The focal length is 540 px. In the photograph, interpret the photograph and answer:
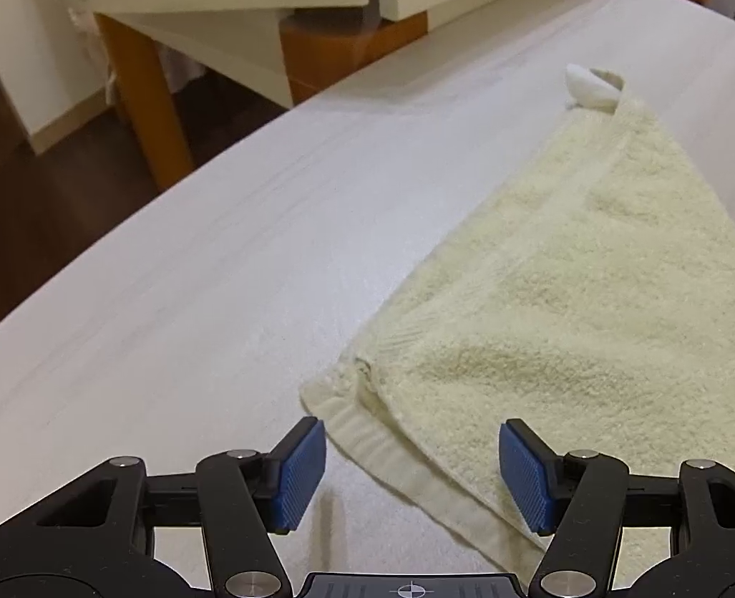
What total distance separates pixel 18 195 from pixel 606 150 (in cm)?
172.9

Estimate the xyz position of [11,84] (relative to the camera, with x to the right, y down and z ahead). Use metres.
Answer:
(-1.150, -0.673, 1.326)

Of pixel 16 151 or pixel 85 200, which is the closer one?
pixel 85 200

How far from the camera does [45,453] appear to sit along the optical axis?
19.5 cm

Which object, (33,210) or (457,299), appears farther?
(33,210)

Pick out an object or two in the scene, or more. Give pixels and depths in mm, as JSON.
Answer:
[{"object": "towel", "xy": [610, 315], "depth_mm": 188}, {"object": "tabletop", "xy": [195, 293], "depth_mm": 238}]

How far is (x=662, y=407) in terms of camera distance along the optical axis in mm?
162

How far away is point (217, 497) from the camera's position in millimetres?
87

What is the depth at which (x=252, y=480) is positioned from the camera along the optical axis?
0.331 ft

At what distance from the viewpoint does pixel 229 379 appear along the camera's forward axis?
0.683 ft

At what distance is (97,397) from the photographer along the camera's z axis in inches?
8.26

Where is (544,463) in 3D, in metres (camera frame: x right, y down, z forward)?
(0.037, 0.035, 0.106)

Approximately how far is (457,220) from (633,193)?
89mm

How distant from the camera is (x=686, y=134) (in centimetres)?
26.9

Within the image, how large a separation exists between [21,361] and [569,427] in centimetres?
24.9

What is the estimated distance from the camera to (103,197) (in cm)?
135.3

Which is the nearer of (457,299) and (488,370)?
(488,370)

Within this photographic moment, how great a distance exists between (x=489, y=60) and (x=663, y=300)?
22.1 cm
